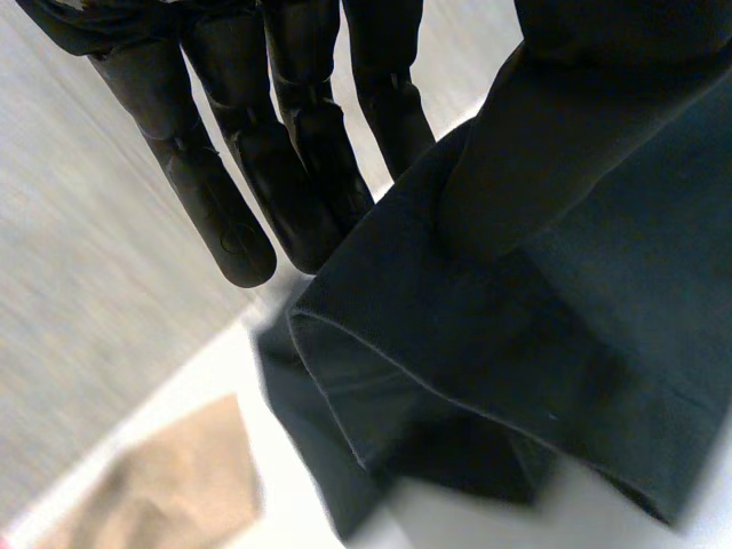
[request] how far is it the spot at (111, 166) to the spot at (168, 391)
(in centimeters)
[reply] 31.6 cm.
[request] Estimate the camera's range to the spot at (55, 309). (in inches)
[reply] 22.9 in.
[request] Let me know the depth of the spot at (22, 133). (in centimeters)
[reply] 55.3 cm.
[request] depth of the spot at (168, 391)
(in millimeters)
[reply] 614 mm.
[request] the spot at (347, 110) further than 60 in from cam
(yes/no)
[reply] No.
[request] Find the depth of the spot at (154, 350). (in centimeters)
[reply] 64.4 cm.
